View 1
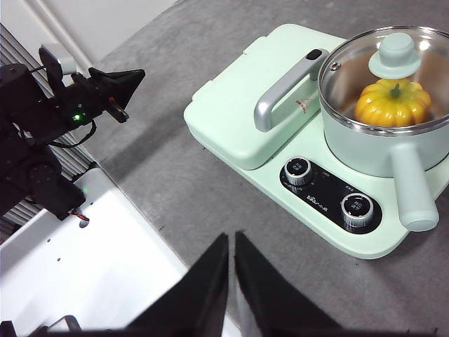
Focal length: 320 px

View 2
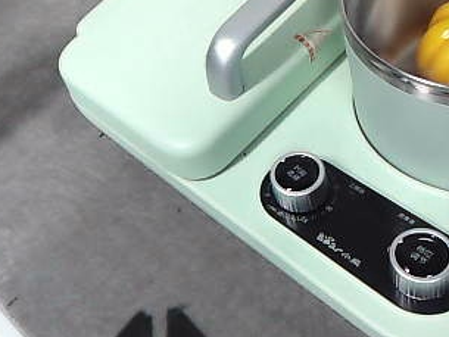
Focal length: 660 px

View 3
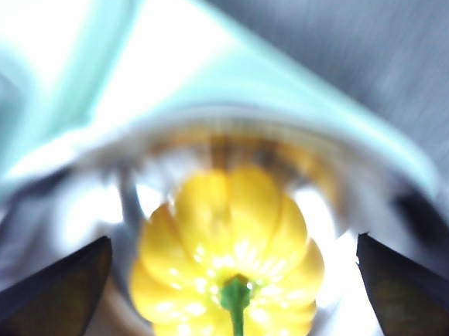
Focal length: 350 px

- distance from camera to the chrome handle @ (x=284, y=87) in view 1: 40.9 centimeters
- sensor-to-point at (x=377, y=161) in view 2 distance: 41.9 centimeters
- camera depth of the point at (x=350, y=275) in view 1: 38.0 centimeters
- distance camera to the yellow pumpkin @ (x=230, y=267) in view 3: 13.2 centimeters
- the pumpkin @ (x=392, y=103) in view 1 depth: 36.2 centimeters
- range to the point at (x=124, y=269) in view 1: 47.6 centimeters
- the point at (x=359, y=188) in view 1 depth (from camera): 37.8 centimeters
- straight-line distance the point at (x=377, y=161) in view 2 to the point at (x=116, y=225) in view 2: 19.8 centimeters
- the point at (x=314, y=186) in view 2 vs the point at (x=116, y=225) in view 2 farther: the point at (x=116, y=225) in view 2
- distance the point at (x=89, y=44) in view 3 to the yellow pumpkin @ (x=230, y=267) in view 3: 15.6 centimeters
